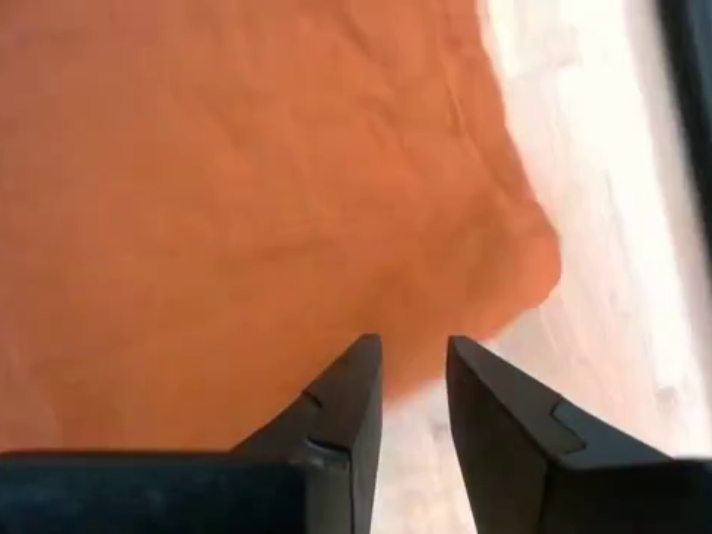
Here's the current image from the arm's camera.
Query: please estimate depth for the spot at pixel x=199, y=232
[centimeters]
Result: 19.3 cm
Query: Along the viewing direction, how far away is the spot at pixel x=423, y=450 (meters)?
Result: 0.225 m
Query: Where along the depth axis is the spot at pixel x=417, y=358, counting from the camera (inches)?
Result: 8.8 in
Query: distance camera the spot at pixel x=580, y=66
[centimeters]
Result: 25.1 cm
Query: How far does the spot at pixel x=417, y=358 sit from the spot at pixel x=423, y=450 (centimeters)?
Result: 4.4 cm
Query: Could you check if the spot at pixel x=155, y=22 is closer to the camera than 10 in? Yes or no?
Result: yes
